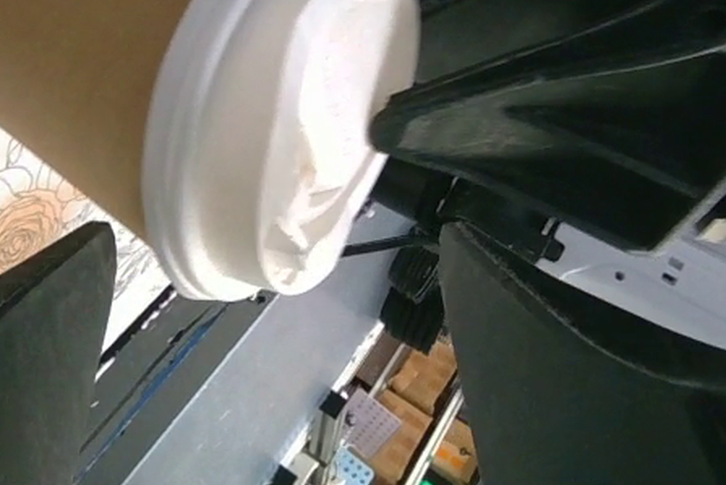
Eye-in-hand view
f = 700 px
From the end effector fingertips to the cup it is 5cm.
